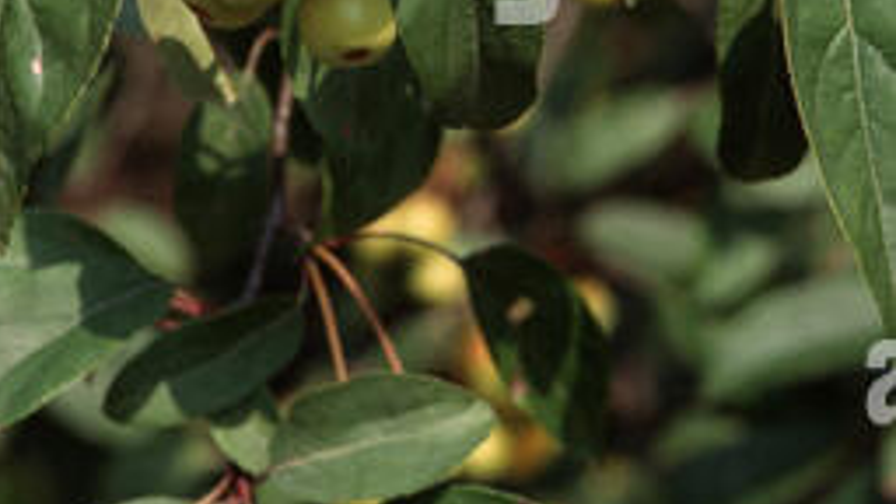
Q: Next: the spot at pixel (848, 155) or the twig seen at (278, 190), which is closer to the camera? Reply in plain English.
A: The spot at pixel (848, 155) is nearer the lens.
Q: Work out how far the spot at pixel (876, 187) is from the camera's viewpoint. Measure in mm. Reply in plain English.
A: Estimated at 328 millimetres.
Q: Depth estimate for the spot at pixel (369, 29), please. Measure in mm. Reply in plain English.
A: That's 333 millimetres.
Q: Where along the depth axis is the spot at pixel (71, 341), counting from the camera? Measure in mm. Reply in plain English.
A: 371 millimetres.
